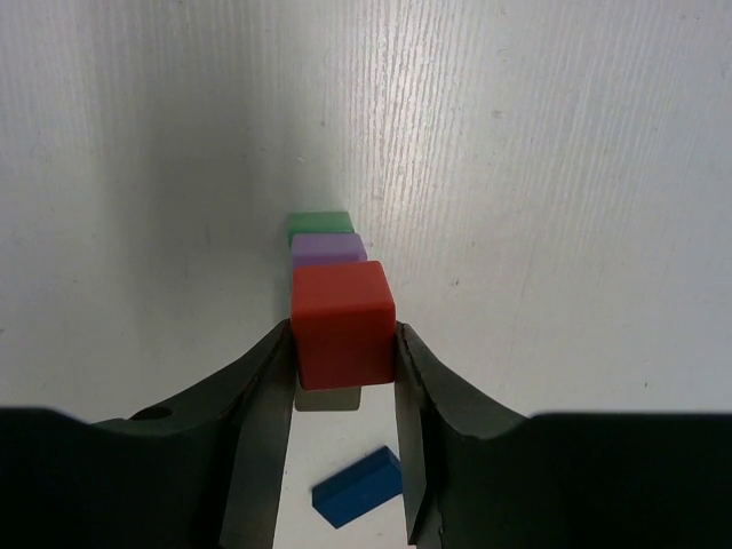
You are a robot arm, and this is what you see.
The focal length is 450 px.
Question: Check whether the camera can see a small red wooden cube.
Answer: yes

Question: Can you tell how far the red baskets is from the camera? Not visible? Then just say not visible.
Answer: not visible

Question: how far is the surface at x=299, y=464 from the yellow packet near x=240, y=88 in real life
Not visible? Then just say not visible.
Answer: not visible

